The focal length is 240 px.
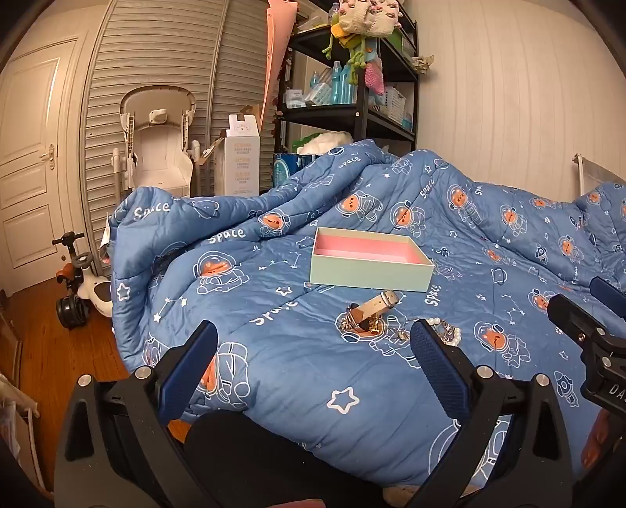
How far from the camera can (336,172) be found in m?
0.61

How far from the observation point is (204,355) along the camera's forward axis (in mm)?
91

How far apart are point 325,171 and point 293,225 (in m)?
0.23

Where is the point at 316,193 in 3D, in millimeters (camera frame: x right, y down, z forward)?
(11, -142, 570)

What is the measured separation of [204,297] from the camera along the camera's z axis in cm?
29.4

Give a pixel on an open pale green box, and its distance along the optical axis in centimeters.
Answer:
[371, 273], 36.1 centimeters

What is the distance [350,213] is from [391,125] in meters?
0.80

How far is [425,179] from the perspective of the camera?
0.59m

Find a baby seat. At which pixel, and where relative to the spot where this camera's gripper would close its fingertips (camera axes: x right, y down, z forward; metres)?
(158, 144), offset (-0.909, -0.674, 0.974)

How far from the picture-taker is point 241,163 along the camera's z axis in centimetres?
69.9

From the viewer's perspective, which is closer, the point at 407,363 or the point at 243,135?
the point at 407,363

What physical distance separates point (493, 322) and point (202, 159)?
874 millimetres

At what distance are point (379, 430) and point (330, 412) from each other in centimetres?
4.5

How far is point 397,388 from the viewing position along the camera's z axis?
18.6cm

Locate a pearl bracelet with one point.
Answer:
(449,332)

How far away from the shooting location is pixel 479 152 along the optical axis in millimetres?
1142

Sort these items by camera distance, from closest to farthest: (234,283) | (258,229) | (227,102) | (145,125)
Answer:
(234,283) → (258,229) → (145,125) → (227,102)

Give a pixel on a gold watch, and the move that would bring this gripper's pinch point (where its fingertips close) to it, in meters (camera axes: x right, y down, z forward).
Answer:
(375, 307), offset (0.071, 0.027, 0.129)

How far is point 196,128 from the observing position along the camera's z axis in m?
1.30

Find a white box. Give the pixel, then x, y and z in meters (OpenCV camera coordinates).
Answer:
(243, 156), at (-0.217, -0.303, 0.693)

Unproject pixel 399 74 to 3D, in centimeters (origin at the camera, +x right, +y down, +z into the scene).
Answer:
(56.9, -115.6, 117.3)

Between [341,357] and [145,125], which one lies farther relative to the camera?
[145,125]
